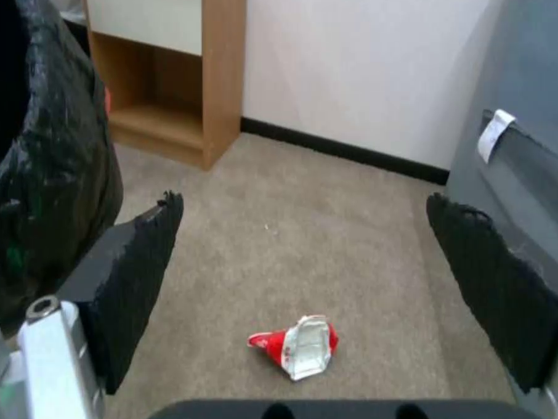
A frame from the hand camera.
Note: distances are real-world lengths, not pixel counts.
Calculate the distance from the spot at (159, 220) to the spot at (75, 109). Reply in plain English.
Going straight from the spot at (159, 220) to the spot at (75, 109) covers 0.170 meters.
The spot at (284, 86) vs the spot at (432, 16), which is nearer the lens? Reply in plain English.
The spot at (284, 86) and the spot at (432, 16) differ in depth, and the closer of them is the spot at (432, 16).
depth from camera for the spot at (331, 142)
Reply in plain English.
Looking through the camera, the spot at (331, 142) is about 1.173 meters away.
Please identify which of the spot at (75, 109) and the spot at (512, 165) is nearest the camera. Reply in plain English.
Of the spot at (75, 109) and the spot at (512, 165), the lower depth value goes to the spot at (75, 109).
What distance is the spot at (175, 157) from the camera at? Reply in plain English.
The spot at (175, 157) appears at a camera distance of 1.006 meters.
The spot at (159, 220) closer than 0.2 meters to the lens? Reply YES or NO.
YES
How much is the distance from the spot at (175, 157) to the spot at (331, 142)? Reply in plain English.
The straight-line distance between the spot at (175, 157) and the spot at (331, 142) is 0.577 meters.
